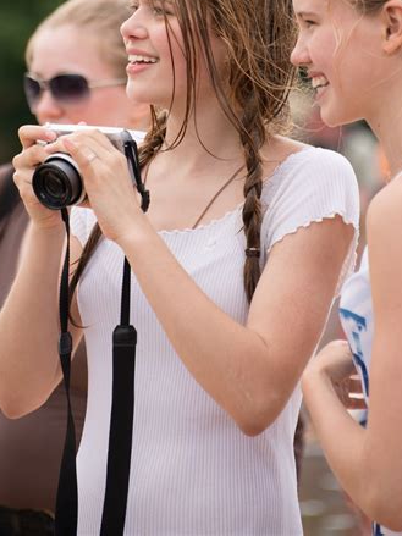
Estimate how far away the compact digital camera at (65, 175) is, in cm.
517.2
